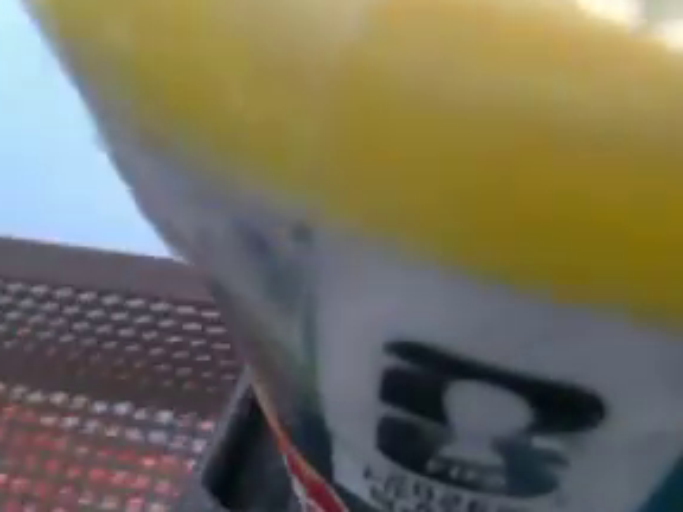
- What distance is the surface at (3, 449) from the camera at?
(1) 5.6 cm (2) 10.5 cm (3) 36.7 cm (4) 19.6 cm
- (3) 36.7 cm
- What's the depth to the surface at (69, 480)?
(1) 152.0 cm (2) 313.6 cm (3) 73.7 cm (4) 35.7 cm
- (4) 35.7 cm
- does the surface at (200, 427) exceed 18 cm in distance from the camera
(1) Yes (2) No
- (1) Yes
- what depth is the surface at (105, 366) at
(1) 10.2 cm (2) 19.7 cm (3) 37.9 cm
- (3) 37.9 cm
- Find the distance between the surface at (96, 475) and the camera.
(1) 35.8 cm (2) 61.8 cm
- (1) 35.8 cm
